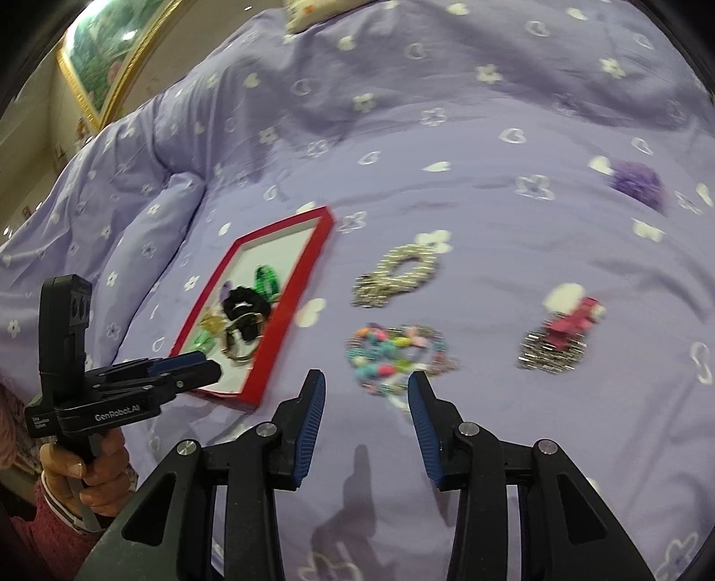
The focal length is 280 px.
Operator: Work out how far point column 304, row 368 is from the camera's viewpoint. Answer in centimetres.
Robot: Approximately 23.9 centimetres.
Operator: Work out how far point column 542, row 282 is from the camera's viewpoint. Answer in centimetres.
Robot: Approximately 19.0 centimetres.
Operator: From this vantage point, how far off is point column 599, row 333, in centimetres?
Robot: Approximately 14.3 centimetres.
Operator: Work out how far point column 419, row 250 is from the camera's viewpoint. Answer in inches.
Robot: Approximately 10.3 inches.
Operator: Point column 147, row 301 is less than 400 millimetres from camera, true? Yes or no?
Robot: No.
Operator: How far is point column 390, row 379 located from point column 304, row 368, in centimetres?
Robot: Approximately 8.3 centimetres.
